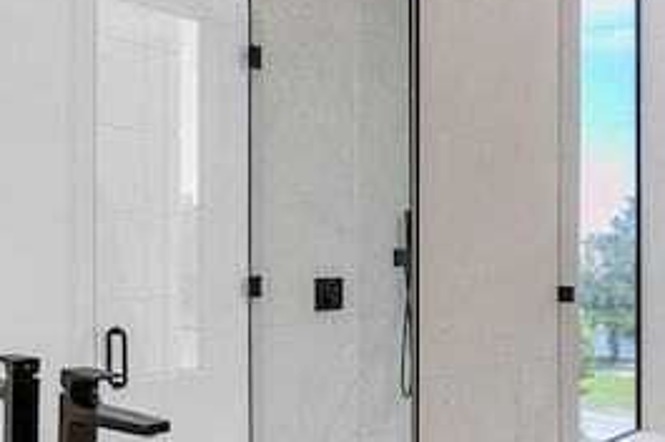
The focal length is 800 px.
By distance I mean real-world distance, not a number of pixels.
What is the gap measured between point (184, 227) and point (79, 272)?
154 millimetres

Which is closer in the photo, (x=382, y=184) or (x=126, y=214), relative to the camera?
(x=126, y=214)

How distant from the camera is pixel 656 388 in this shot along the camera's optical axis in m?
1.77

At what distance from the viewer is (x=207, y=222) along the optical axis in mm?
1167

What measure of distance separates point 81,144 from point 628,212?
4.09 ft

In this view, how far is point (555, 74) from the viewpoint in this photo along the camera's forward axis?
190 centimetres

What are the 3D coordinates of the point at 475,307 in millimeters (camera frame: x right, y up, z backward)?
(314, -190, -1729)

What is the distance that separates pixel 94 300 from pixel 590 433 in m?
1.27

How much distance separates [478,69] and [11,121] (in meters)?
1.05

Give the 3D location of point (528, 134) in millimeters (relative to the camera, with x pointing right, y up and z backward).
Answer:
(464, 207, -1860)

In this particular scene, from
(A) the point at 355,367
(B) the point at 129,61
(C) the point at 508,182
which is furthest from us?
(C) the point at 508,182

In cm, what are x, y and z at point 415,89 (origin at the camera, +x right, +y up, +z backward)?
(17, 26, -162)

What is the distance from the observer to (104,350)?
3.48 feet

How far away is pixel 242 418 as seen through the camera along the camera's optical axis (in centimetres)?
123

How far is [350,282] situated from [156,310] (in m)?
0.43

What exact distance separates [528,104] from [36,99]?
1.18 metres

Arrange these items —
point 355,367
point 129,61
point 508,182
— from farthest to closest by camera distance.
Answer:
point 508,182 > point 355,367 > point 129,61

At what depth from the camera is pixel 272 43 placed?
1.29 m

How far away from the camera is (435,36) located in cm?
168

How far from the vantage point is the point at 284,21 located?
1.32m

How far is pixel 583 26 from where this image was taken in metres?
1.88

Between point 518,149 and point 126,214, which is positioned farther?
point 518,149

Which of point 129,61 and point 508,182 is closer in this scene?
point 129,61
